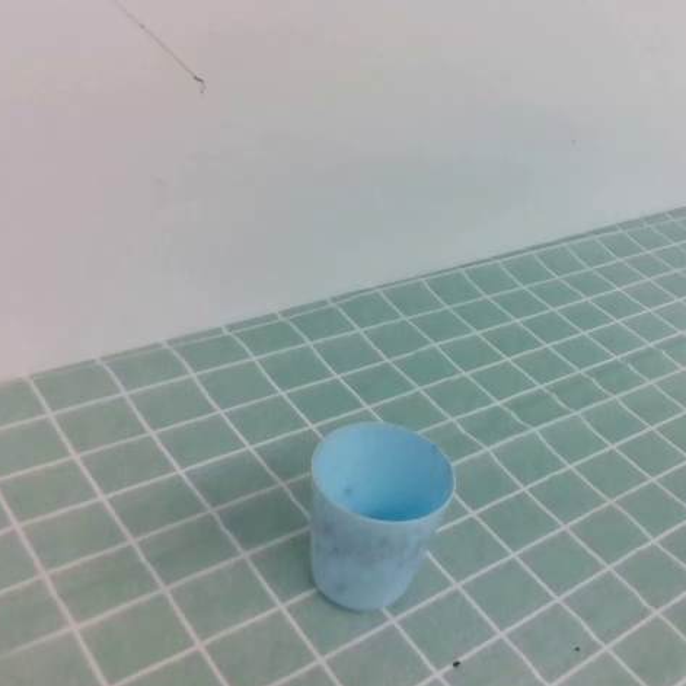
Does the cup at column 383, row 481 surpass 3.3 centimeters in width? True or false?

true

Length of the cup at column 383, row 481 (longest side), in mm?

102 millimeters

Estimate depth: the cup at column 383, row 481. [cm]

50.9 centimeters

